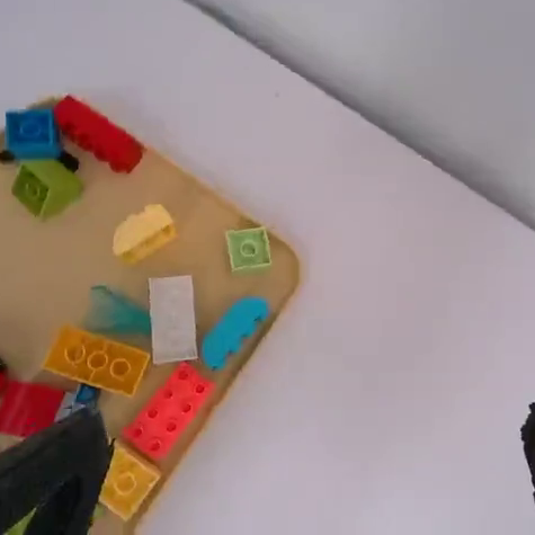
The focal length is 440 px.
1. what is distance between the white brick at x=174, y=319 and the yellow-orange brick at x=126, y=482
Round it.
0.11 metres
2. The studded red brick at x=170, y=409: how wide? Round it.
0.03 metres
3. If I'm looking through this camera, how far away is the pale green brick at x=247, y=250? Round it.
0.35 metres
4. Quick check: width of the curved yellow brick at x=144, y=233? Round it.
0.03 metres
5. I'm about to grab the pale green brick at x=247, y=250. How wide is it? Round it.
0.03 metres
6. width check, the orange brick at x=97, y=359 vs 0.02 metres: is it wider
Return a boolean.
True
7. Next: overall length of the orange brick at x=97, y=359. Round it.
0.07 metres
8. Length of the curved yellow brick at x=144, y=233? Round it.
0.05 metres
